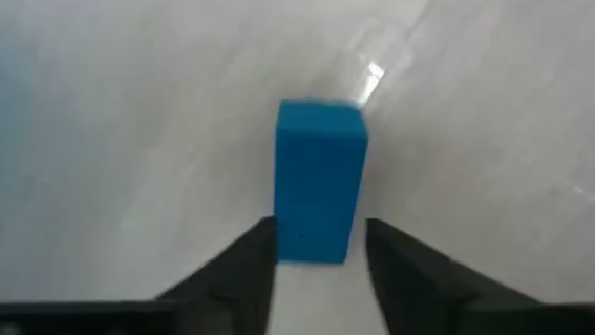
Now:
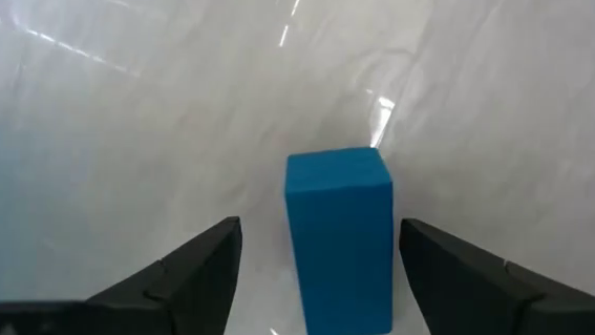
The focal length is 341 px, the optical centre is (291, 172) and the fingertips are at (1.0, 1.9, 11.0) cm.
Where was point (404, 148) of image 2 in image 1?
[384, 113]
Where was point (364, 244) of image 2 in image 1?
[335, 185]
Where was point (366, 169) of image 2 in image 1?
[348, 124]
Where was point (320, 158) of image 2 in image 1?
[310, 107]
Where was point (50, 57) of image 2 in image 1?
out of view
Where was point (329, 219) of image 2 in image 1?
[310, 159]
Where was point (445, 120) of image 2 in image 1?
[424, 94]
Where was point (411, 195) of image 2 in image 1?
[382, 154]
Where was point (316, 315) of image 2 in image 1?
[285, 239]
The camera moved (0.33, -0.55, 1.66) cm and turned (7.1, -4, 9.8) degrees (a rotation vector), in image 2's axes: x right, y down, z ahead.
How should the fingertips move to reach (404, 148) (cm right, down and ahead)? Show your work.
Match in image 1: (384, 113)
Lens distortion: small
Corrected for the turn = (384, 113) rotated by (-7.1, 4, -9.8) degrees = (400, 138)
Shift in y = 138 - 148 = -10 px
Pixels from centre = 138 - 172 = -34 px
Depth = (focal length * move down - pixels from centre * move ahead) / shift = (341 * (-0.55) - (-34) * 1.66) / (-10) = (-187.55 - (-56.44)) / (-10) = -131.11 / (-10) = 13.1 cm
Right of the camera = (x - centre x) * depth / focal length = (404 - 291) * 13.1 / 341 = 4.3 cm
Down from the camera = (y - centre y) * depth / focal length = (148 - 172) * 13.1 / 341 = -0.9 cm
Offset = (right, down, depth) - fingertips = (4.3, -0.9, 13.1) - (1.0, 1.9, 11.0) = (3.3, -2.8, 2.1) cm
Between the fingers? no
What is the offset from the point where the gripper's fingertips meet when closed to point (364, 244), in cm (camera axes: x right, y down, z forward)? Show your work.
Match in image 1: (335, 185)
Lens distortion: small
Corrected for the turn = (335, 185) rotated by (-7.1, 4, -9.8) degrees = (365, 218)
Shift in y = 218 - 244 = -26 px
Pixels from centre = 218 - 172 = 46 px
Depth = (focal length * move down - pixels from centre * move ahead) / shift = (341 * (-0.55) - 46 * 1.66) / (-26) = (-187.55 - 76.36) / (-26) = -263.91 / (-26) = 10.2 cm
Right of the camera = (x - centre x) * depth / focal length = (364 - 291) * 10.2 / 341 = 2.2 cm
Down from the camera = (y - centre y) * depth / focal length = (244 - 172) * 10.2 / 341 = 2.2 cm
Offset = (right, down, depth) - fingertips = (2.2, 2.2, 10.2) - (1.0, 1.9, 11.0) = (1.2, 0.3, -0.8) cm
Between the fingers? yes
